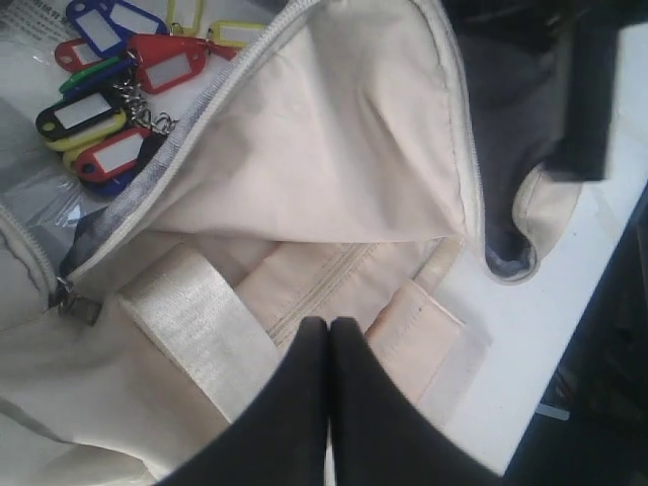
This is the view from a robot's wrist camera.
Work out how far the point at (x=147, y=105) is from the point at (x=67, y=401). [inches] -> 7.4 in
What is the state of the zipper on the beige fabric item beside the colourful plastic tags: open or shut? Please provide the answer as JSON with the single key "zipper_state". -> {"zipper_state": "open"}
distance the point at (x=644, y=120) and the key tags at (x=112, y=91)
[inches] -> 19.9 in
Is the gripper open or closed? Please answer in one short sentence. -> The gripper is open.
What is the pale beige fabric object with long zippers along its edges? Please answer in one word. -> Bag
